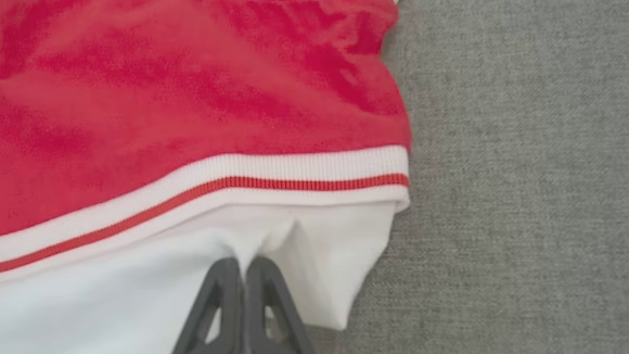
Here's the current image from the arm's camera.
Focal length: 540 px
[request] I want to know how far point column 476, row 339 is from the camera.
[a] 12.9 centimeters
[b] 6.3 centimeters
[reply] [a]
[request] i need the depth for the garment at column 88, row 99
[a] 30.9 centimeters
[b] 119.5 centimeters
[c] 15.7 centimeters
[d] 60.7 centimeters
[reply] [c]
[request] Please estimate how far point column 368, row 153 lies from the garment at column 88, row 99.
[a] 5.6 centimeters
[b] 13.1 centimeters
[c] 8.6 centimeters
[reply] [c]
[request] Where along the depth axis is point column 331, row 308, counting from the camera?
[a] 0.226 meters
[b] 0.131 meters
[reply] [b]
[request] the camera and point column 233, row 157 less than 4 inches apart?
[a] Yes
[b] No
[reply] [b]
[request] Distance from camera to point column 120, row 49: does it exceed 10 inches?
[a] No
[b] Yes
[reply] [a]
